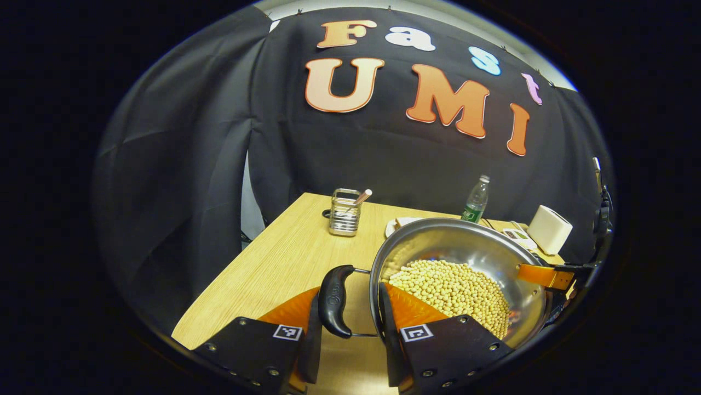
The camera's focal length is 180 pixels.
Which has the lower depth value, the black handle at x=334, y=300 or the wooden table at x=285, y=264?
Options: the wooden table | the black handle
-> the black handle
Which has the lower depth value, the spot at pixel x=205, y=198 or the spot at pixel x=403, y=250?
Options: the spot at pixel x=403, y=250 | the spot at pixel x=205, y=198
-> the spot at pixel x=403, y=250
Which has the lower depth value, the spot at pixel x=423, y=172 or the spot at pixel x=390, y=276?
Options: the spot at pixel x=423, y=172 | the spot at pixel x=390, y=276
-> the spot at pixel x=390, y=276
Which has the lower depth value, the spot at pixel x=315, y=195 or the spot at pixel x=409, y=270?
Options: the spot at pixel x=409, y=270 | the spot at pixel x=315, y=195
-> the spot at pixel x=409, y=270
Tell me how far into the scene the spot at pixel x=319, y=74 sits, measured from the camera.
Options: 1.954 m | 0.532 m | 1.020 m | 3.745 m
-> 0.532 m
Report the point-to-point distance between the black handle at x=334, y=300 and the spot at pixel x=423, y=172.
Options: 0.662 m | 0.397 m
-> 0.662 m
